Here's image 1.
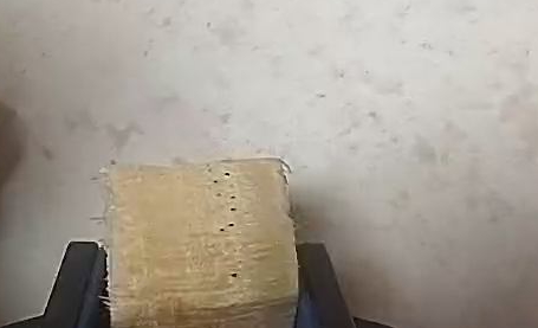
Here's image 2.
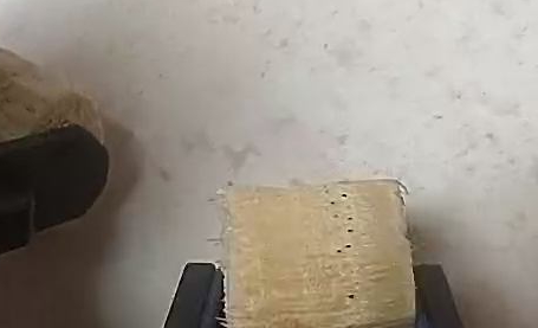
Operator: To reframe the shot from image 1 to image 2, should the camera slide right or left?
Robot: Left
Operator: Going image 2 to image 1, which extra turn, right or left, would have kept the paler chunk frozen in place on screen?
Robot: Left
